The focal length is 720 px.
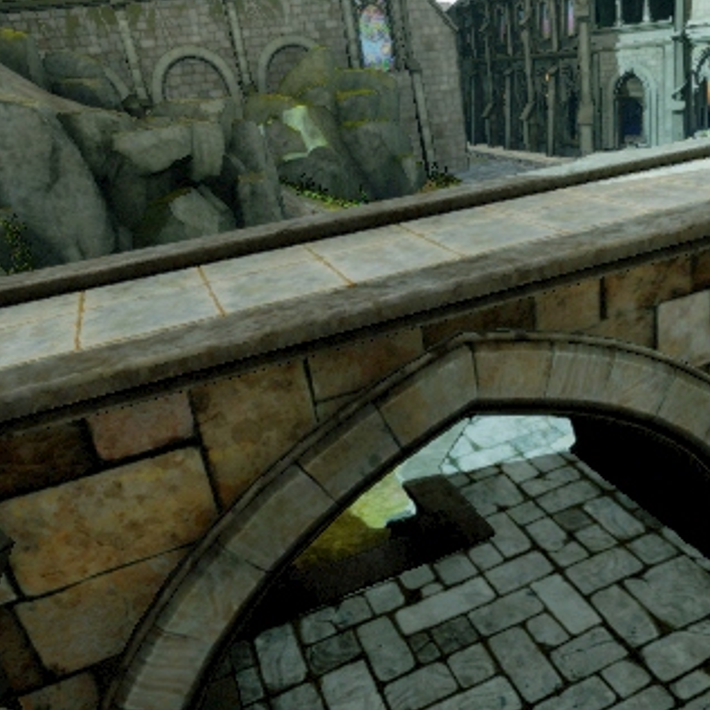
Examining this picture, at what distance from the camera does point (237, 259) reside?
9.15 meters

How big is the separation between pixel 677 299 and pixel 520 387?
2.06 meters

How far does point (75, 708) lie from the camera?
660 centimetres

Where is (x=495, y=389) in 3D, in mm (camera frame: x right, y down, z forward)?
(1351, 321, 6678)

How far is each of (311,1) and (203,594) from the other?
35.6 m

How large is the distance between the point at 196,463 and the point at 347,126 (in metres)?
31.0

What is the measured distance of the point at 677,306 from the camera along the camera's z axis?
7.20 meters

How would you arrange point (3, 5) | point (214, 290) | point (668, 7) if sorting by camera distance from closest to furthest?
1. point (214, 290)
2. point (3, 5)
3. point (668, 7)

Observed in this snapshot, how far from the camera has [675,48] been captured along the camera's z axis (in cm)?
3306

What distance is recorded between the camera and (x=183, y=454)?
6.13 metres

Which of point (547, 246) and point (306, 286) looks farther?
point (306, 286)

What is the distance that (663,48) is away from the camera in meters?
33.6

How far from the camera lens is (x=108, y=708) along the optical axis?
6.55 meters

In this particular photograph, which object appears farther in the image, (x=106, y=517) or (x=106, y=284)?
(x=106, y=284)

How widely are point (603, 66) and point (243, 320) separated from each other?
1397 inches

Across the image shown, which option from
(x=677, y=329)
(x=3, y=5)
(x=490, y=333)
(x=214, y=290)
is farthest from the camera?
(x=3, y=5)

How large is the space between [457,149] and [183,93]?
1498cm

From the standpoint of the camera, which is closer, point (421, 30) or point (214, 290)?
point (214, 290)

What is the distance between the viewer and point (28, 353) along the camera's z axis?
701 cm

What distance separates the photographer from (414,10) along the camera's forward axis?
3765cm

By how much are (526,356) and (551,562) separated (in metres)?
4.62

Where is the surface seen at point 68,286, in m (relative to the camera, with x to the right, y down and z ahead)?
(-3.18, -0.80, 8.70)

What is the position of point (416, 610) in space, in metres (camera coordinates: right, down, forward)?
(0.88, 3.41, 9.75)
